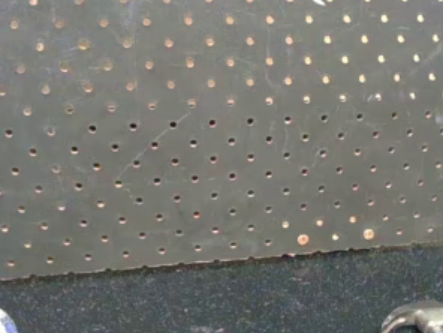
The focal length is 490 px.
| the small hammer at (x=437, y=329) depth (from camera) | 283 mm. |
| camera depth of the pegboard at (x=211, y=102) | 321 mm. |
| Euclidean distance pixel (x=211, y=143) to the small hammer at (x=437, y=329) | 182 mm. |
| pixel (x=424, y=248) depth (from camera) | 374 mm. |
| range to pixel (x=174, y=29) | 305 mm. |
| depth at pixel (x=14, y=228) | 329 mm. |
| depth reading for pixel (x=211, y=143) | 328 mm. |
